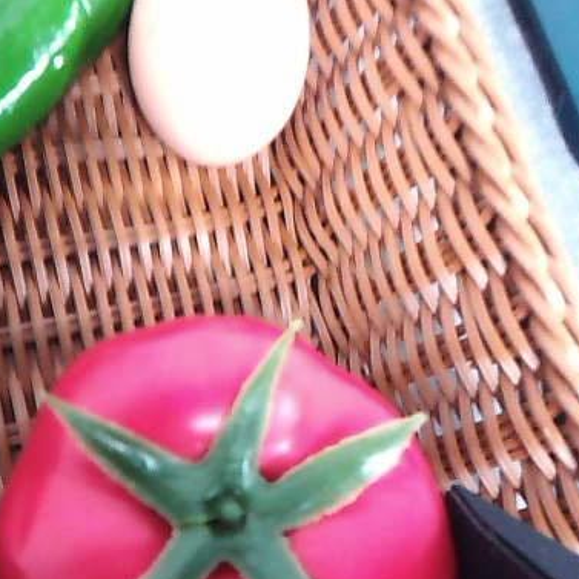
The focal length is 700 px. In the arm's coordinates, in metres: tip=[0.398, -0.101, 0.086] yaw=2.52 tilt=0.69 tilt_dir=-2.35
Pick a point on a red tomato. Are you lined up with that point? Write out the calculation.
Red tomato: pixel (224, 542)
Going straight down, the gripper lands at: (226, 509)
Gap right in the picture ≈ -0.005 m
Gap up in the picture ≈ -0.007 m
Picture right, in the arm's axes = (cos(yaw), sin(yaw)) = (cos(2.52), sin(2.52)) = (-0.813, 0.582)
Picture up, in the arm's axes = (-sin(yaw), cos(yaw)) = (-0.582, -0.813)
Move = gap right · picture right + gap up · picture up = -0.005 · (-0.813, 0.582) + (-0.007) · (-0.582, -0.813) = (0.008, 0.003) m
New position = tip + move = (0.398, -0.101) + (0.008, 0.003) = (0.406, -0.098) m
Length of the move = √(0.008² + 0.003²) = 0.009 m
Lined up (within 0.02 m)? 0.009 < 0.02, so yes
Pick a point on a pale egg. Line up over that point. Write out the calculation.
Pale egg: pixel (217, 57)
Going straight down, the gripper lands at: (226, 509)
Gap right in the picture ≈ -0.001 m
Gap up in the picture ≈ 0.101 m
Picture right, in the arm's axes = (cos(yaw), sin(yaw)) = (cos(2.52), sin(2.52)) = (-0.813, 0.582)
Picture up, in the arm's axes = (-sin(yaw), cos(yaw)) = (-0.582, -0.813)
Move = gap right · picture right + gap up · picture up = -0.001 · (-0.813, 0.582) + 0.101 · (-0.582, -0.813) = (-0.058, -0.083) m
New position = tip + move = (0.398, -0.101) + (-0.058, -0.083) = (0.340, -0.184) m
Length of the move = √((-0.058)² + (-0.083)²) = 0.101 m
Already lined up (within 0.02 m)? 0.101 ≥ 0.02, so no
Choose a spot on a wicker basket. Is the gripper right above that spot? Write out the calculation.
Wicker basket: pixel (378, 249)
Going straight down, the gripper lands at: (226, 509)
Gap right in the picture ≈ 0.040 m
Gap up in the picture ≈ 0.063 m
Picture right, in the arm's axes = (cos(yaw), sin(yaw)) = (cos(2.52), sin(2.52)) = (-0.813, 0.582)
Picture up, in the arm's axes = (-sin(yaw), cos(yaw)) = (-0.582, -0.813)
Move = gap right · picture right + gap up · picture up = 0.040 · (-0.813, 0.582) + 0.063 · (-0.582, -0.813) = (-0.069, -0.028) m
New position = tip + move = (0.398, -0.101) + (-0.069, -0.028) = (0.329, -0.129) m
Length of the move = √((-0.069)² + (-0.028)²) = 0.074 m
Lined up (within 0.02 m)? 0.074 ≥ 0.02, so no
